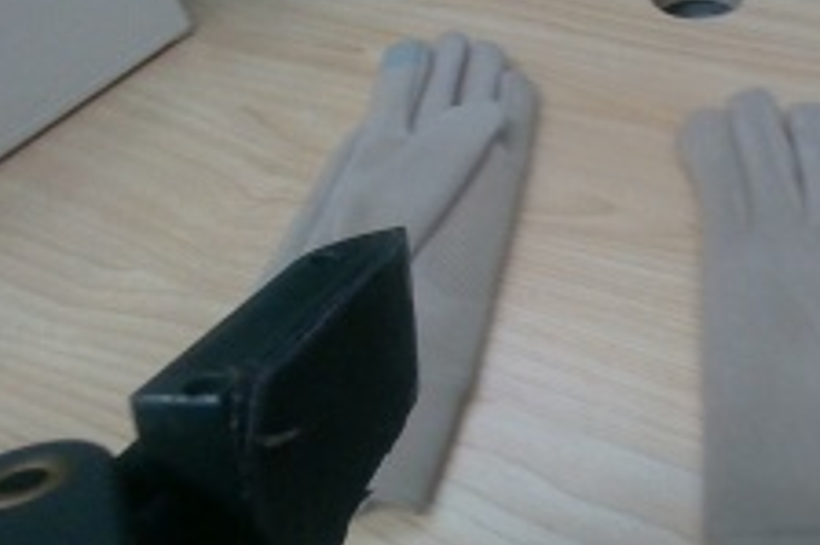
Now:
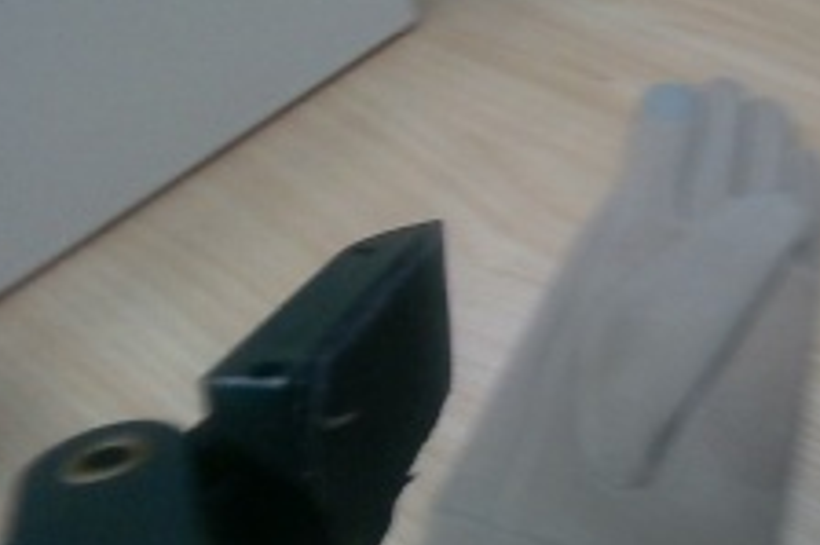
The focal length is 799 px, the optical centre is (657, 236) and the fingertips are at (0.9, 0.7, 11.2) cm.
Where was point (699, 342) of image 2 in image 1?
[424, 216]
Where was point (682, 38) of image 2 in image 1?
[425, 11]
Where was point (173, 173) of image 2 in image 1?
out of view
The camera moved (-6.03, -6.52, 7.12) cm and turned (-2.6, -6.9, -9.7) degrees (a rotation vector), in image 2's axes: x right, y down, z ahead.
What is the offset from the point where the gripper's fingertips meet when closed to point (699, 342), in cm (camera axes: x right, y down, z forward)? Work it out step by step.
In image 1: (424, 216)
Lens distortion: small
Corrected for the turn = (424, 216) rotated by (2.6, 6.9, 9.7) degrees = (534, 151)
Disparity in y = 151 - 342 = -191 px
Pixels from centre = 151 - 236 = -85 px
Depth = (focal length * move down - pixels from centre * move ahead) / disparity = (799 * (-6.52) - (-85) * 7.12) / (-191) = (-5209.48 - (-605.2)) / (-191) = -4604.28 / (-191) = 24.1 cm
Right of the camera = (x - centre x) * depth / focal length = (699 - 657) * 24.1 / 799 = 1.3 cm
Down from the camera = (y - centre y) * depth / focal length = (342 - 236) * 24.1 / 799 = 3.2 cm
Offset = (right, down, depth) - fingertips = (1.3, 3.2, 24.1) - (0.9, 0.7, 11.2) = (0.4, 2.5, 12.9) cm
Between the fingers? no
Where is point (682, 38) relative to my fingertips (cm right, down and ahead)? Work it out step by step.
In image 1: (425, 11)
Lens distortion: small
Corrected for the turn = (425, 11) rotated by (2.6, 6.9, 9.7) degrees = (567, -50)
Disparity in x = 567 - 682 = -115 px
Pixels from centre = 567 - 657 = -90 px
Depth = (focal length * move right - pixels from centre * move ahead) / disparity = (799 * (-6.03) - (-90) * 7.12) / (-115) = (-4817.97 - (-640.8)) / (-115) = -4177.17 / (-115) = 36.3 cm
Right of the camera = (x - centre x) * depth / focal length = (682 - 657) * 36.3 / 799 = 1.1 cm
Down from the camera = (y - centre y) * depth / focal length = (38 - 236) * 36.3 / 799 = -9.0 cm
Offset = (right, down, depth) - fingertips = (1.1, -9.0, 36.3) - (0.9, 0.7, 11.2) = (0.2, -9.7, 25.1) cm
Between the fingers? no
